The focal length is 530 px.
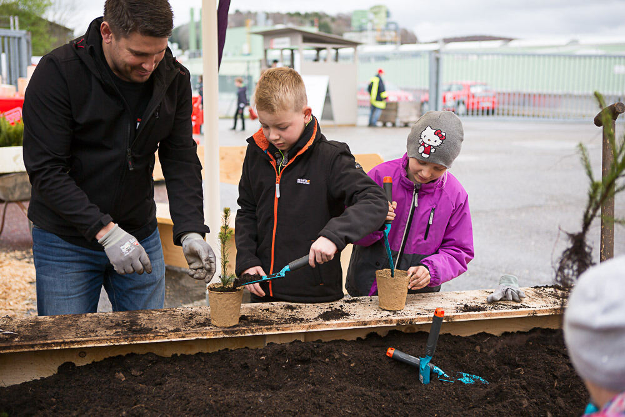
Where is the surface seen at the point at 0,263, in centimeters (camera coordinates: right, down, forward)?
(-265, 47, 454)

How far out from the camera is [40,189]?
5.48ft

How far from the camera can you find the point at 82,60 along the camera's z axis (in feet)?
5.53

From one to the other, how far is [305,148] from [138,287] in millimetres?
844

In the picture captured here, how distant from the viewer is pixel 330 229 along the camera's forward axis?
1.65 meters

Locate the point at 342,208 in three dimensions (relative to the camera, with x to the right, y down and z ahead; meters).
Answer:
(0.12, 0.00, 2.08)

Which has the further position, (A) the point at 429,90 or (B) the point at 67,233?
(A) the point at 429,90

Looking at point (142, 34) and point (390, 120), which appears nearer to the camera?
point (142, 34)

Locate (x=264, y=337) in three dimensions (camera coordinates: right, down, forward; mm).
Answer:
(-158, 427, 1769)

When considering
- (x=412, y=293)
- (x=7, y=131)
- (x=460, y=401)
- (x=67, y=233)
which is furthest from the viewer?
(x=7, y=131)

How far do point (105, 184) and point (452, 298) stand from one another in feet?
4.41

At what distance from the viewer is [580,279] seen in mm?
693

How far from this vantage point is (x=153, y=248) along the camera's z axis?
6.86ft

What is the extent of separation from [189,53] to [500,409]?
99.2 ft

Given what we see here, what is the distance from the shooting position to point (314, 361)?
65.1 inches

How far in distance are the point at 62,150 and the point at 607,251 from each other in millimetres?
1903

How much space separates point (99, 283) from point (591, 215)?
1679 millimetres

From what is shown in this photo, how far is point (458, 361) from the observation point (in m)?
1.73

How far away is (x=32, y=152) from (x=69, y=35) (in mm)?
34034

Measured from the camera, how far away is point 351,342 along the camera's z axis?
1.81 meters

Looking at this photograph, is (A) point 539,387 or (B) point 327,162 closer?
(A) point 539,387

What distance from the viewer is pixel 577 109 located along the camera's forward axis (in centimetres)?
1811

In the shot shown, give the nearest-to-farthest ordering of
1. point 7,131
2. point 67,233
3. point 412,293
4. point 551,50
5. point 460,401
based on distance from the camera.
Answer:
point 460,401 < point 67,233 < point 412,293 < point 7,131 < point 551,50
